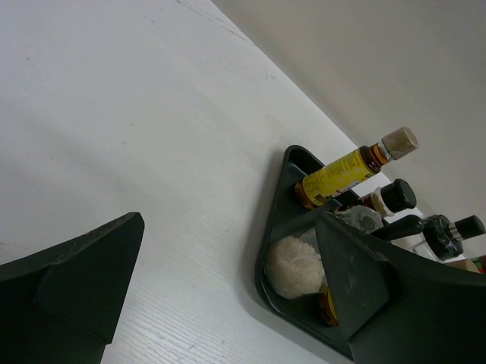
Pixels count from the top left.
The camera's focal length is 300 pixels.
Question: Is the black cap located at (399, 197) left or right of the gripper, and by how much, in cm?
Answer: Probably 20.0 cm to the right.

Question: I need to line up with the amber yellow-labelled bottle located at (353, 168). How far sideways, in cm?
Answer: Close to 13.8 cm to the right.

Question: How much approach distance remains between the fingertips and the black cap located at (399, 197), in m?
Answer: 0.133 m more.

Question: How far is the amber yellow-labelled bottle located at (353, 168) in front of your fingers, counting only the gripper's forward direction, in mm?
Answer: Still 148 mm.

